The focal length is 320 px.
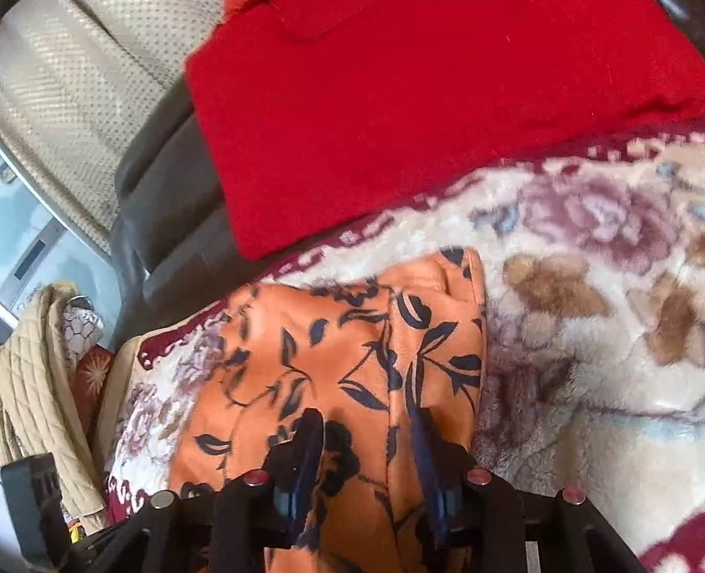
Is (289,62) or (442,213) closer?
(442,213)

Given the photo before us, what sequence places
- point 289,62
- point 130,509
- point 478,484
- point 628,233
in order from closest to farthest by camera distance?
point 478,484 < point 628,233 < point 130,509 < point 289,62

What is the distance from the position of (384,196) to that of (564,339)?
0.354m

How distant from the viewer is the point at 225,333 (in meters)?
0.265

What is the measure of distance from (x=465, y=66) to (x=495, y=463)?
444 mm

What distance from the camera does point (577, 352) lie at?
132mm

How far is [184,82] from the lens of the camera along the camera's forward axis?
54.6cm

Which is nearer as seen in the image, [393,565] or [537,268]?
[393,565]

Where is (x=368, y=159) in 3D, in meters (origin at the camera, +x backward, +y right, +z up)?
(-0.446, 0.022, 0.187)

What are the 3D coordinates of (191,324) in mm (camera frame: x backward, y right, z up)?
(-624, -345, -72)

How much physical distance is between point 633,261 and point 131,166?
1018 millimetres

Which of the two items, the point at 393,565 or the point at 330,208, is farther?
the point at 330,208

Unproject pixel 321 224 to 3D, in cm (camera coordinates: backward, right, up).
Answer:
(-50.2, -4.9, 9.8)

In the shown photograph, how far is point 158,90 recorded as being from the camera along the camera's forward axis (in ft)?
2.261

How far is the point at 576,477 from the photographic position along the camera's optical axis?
0.094m

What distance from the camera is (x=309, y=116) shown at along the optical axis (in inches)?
17.77

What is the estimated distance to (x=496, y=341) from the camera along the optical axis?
0.169 meters

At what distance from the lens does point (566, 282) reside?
165mm

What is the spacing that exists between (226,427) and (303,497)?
141 millimetres

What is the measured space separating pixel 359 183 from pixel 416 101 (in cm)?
14.9

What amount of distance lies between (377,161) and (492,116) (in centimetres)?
17.5

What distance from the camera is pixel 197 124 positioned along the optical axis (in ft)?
1.892

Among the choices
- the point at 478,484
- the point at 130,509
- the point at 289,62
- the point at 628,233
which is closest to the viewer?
the point at 478,484
